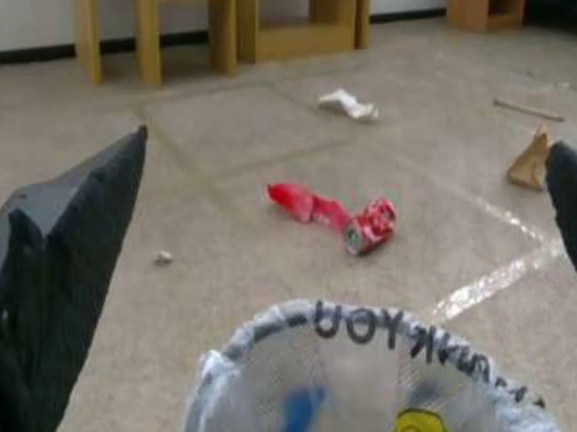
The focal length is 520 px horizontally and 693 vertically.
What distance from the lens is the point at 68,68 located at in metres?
2.113

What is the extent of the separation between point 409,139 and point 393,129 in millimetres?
81

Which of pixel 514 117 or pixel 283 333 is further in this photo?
pixel 514 117

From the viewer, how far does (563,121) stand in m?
1.707

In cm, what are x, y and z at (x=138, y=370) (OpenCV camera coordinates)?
(-22.2, 17.0, 78.9)

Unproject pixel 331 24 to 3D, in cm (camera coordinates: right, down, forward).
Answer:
(21.6, -72.1, 250.6)

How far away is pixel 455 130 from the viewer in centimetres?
161.5

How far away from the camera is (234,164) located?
1393mm

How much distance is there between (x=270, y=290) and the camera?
94.3 cm

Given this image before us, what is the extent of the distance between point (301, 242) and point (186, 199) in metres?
0.311

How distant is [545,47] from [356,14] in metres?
1.084

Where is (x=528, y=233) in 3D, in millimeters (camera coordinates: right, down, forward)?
(525, 28, 1107)

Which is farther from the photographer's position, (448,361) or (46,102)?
(46,102)

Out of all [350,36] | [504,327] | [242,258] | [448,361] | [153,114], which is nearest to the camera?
[448,361]

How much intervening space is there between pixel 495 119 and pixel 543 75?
2.204 ft

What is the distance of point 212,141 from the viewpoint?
151.7 centimetres

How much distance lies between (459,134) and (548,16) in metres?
2.247

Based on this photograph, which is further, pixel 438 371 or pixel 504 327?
pixel 504 327

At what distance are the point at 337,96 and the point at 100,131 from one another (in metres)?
0.770

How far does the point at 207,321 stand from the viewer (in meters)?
0.879

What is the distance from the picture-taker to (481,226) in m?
1.134

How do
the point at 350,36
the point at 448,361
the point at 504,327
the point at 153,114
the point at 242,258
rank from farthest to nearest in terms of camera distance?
the point at 350,36, the point at 153,114, the point at 242,258, the point at 504,327, the point at 448,361

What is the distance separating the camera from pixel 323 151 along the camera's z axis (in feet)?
4.825
